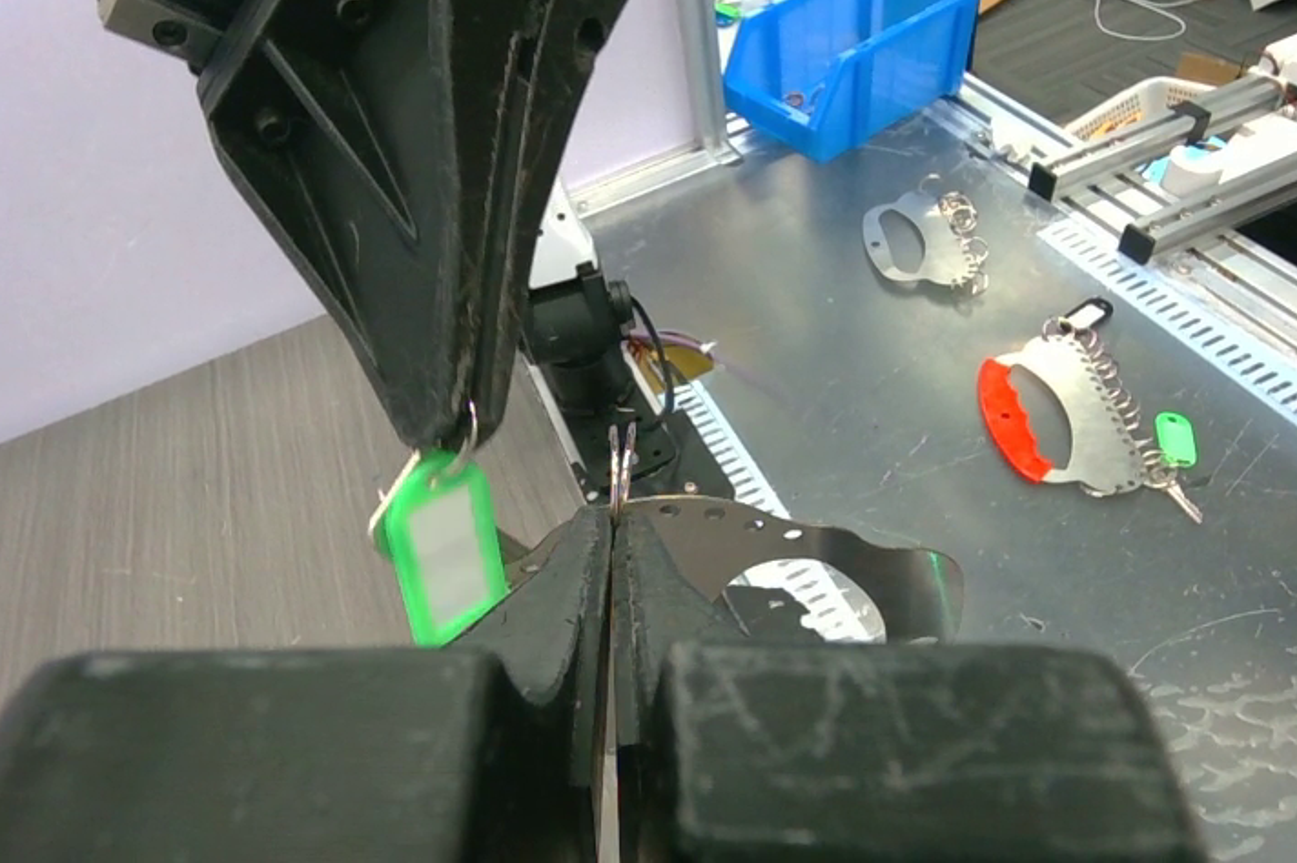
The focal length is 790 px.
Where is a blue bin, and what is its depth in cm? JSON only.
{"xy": [849, 57], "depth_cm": 74.8}
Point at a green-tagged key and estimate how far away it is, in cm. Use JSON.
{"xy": [1175, 436], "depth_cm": 54.3}
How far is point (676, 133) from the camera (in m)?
0.89
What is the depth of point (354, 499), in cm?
66.2
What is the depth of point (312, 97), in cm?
13.9
